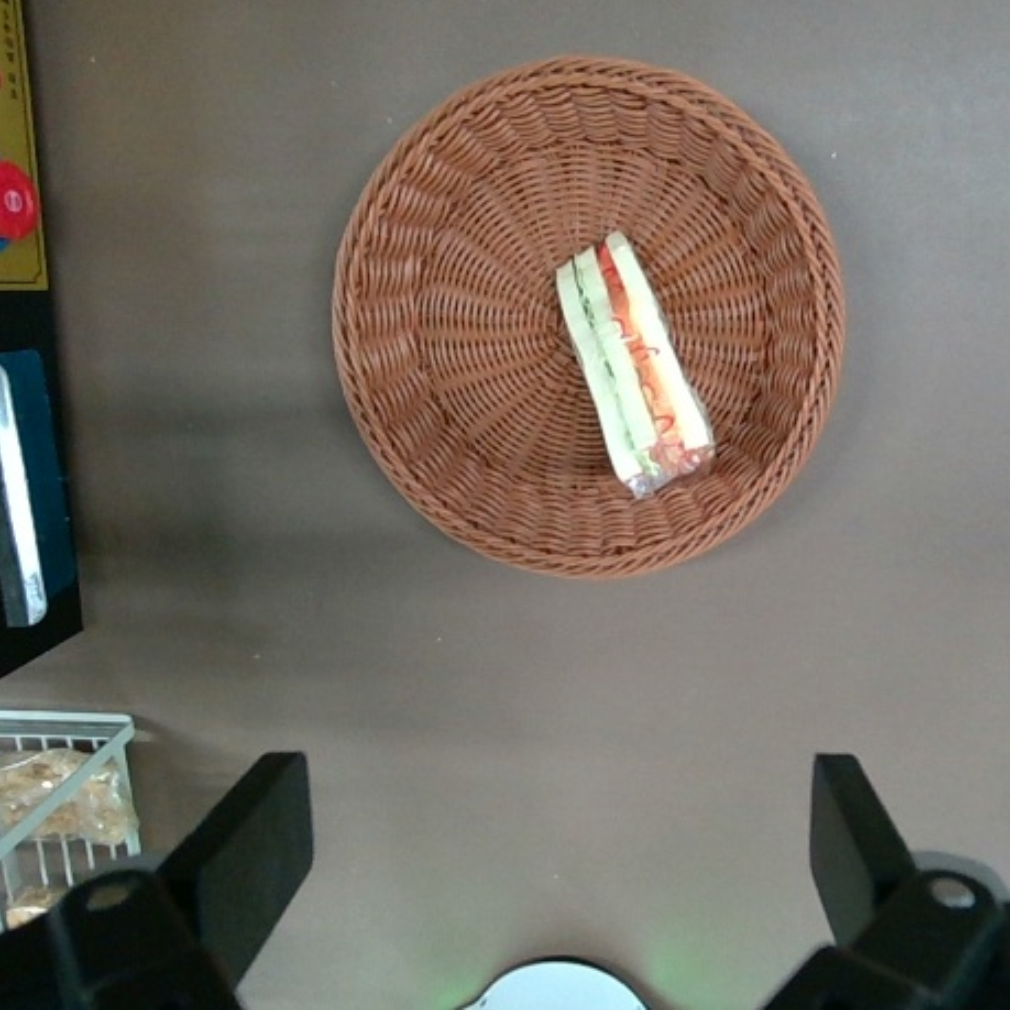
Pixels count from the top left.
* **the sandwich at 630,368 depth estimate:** 45 centimeters
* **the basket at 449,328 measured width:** 29 centimeters
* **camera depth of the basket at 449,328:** 53 centimeters
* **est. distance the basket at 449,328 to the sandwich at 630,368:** 14 centimeters
